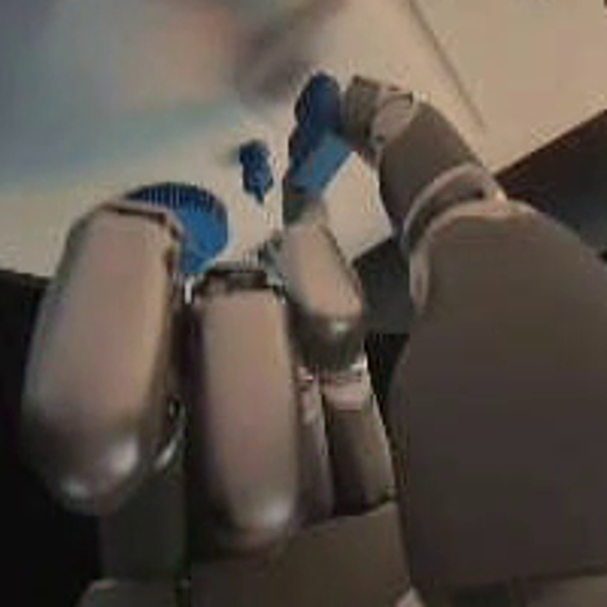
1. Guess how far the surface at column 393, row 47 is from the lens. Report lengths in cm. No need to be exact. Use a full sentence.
The camera is separated from the surface at column 393, row 47 by 14 cm.
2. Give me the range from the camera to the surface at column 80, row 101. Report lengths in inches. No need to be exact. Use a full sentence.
Along the camera's viewing axis, the surface at column 80, row 101 is 5 in out.
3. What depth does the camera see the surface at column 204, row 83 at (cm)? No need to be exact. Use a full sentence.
From the lens, the surface at column 204, row 83 is about 14 cm away.
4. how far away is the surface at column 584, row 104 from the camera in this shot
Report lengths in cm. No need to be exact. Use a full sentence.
The surface at column 584, row 104 is at a depth of 18 cm.
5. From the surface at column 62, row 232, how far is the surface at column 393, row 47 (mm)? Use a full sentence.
The estimated distance from the surface at column 393, row 47 to the surface at column 62, row 232 is 174 mm.
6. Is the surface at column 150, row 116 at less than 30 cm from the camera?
Yes
